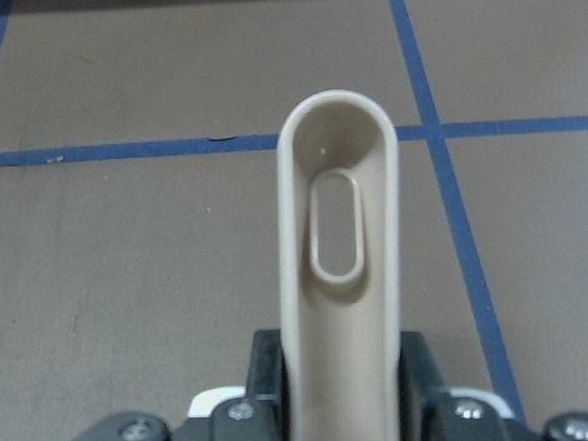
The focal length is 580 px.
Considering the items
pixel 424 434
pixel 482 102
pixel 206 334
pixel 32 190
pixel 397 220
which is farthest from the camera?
pixel 482 102

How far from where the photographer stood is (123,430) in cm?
10.2

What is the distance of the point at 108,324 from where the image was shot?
0.820 ft

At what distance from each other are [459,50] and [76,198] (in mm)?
226

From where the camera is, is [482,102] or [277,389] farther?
[482,102]

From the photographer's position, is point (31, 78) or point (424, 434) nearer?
point (424, 434)

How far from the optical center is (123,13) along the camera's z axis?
1.158 ft

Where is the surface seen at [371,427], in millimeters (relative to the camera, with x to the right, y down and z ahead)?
(21, 56, 155)

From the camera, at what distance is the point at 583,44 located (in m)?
0.340

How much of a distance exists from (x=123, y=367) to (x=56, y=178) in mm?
107

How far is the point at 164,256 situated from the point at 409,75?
169mm

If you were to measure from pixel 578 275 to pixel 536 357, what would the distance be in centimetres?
4.7

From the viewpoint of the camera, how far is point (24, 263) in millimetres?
265

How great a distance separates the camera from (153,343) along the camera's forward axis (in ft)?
0.806

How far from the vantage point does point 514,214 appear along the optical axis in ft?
0.917

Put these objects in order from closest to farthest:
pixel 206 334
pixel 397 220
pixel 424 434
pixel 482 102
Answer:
pixel 424 434 → pixel 397 220 → pixel 206 334 → pixel 482 102

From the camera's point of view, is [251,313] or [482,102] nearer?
[251,313]

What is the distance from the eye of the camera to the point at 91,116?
12.23 inches

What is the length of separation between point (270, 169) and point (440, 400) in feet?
0.633

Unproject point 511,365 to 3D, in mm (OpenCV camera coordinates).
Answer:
(91, 61, 241)

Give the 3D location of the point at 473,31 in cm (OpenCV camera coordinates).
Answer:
(10.6, -11.2, 34.6)

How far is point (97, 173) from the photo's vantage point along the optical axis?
0.292 m

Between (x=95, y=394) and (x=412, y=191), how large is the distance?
17.0cm
